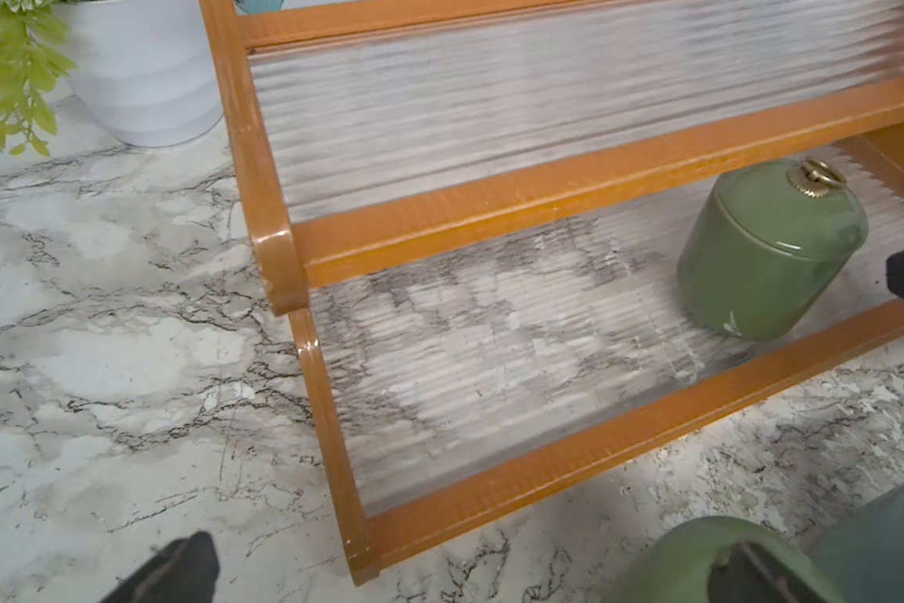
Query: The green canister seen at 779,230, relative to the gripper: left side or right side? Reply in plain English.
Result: Confirmed: right.
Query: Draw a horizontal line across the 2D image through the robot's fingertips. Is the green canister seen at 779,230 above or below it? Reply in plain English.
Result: In the 2D image, the green canister seen at 779,230 is above the robot's fingertips.
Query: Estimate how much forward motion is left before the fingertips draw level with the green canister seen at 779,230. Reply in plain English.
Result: It's 17.2 cm.
